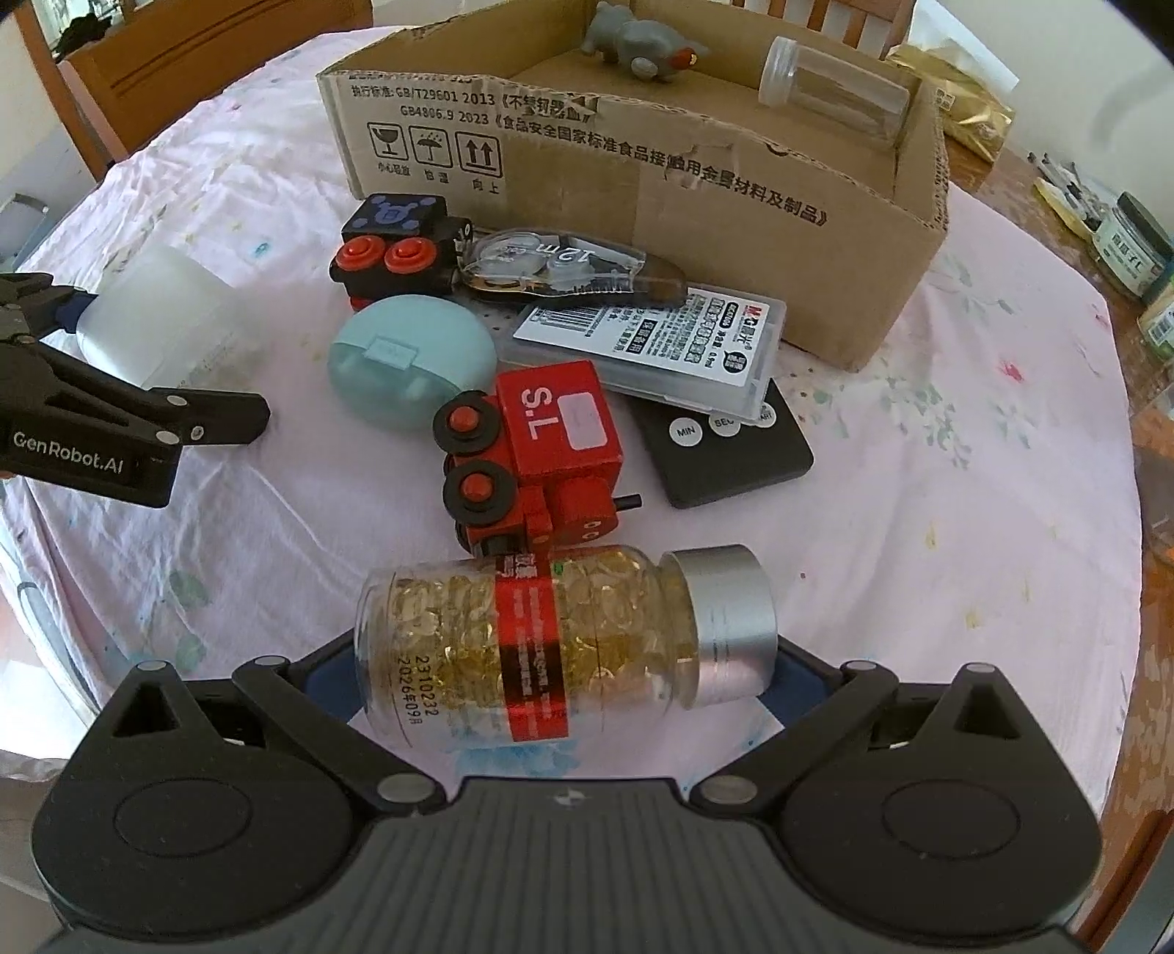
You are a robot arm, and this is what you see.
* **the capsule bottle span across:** 0.04 meters.
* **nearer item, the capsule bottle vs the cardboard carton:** The capsule bottle.
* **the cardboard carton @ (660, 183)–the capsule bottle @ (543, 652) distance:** 0.15 meters.
